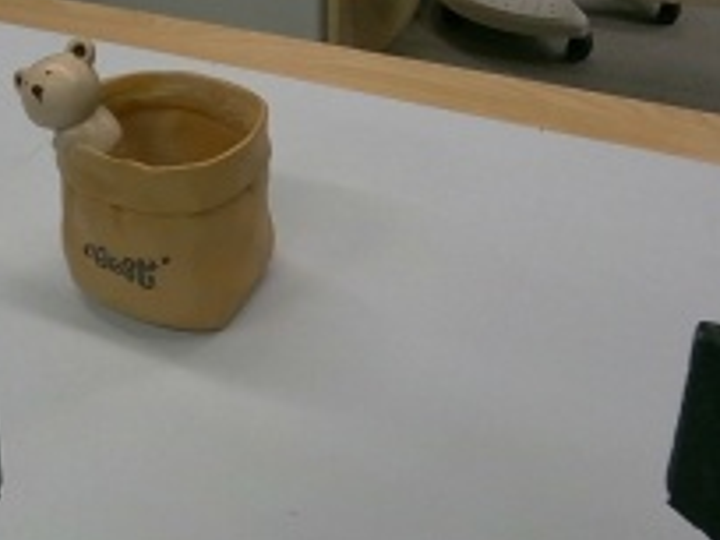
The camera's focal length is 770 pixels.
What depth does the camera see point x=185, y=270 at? 27.0 cm
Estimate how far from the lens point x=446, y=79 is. 50.8 cm
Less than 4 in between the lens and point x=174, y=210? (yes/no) No
